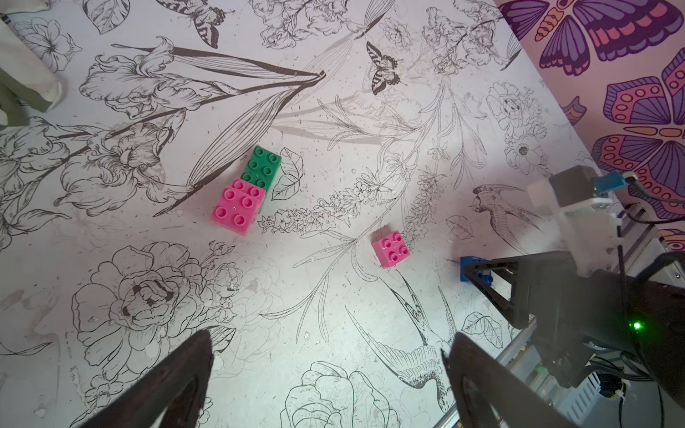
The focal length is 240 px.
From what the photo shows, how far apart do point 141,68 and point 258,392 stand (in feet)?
1.147

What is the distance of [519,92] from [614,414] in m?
0.490

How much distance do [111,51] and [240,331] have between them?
32.1cm

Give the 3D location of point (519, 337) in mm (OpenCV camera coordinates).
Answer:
(253, 161, 322)

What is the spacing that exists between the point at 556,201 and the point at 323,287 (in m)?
0.246

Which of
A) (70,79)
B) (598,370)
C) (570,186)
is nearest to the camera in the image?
(570,186)

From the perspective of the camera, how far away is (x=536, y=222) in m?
0.385

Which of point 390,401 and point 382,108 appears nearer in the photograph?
point 390,401

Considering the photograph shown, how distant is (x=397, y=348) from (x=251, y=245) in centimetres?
19.8

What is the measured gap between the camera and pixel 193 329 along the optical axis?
0.228 m

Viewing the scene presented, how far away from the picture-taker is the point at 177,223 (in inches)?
9.68

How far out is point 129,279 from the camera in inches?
8.80

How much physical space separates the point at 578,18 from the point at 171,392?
2.377 feet

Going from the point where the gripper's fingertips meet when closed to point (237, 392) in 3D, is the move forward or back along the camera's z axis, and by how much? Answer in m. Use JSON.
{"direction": "forward", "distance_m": 0.130}

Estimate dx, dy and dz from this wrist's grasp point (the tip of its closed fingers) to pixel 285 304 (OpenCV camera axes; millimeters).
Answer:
(-49, 43, 159)

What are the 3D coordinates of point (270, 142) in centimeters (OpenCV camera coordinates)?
(-7.4, -7.7, 29.4)

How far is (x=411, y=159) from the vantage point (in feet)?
1.138

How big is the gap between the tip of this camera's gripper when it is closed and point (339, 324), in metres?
0.183

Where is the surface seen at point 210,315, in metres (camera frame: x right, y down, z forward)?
(-0.118, 0.096, 0.234)

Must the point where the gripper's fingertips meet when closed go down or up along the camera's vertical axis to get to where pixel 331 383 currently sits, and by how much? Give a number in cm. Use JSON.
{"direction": "down", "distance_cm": 11.8}

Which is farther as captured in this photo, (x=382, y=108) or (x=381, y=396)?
(x=382, y=108)

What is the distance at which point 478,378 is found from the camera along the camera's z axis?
0.255 ft

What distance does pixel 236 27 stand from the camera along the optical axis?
1.050ft

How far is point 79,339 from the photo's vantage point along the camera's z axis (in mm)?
204

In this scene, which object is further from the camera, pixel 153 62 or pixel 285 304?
pixel 153 62

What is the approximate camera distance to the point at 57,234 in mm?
217

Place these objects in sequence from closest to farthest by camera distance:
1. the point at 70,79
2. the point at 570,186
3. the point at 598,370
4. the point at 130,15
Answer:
the point at 570,186, the point at 70,79, the point at 130,15, the point at 598,370
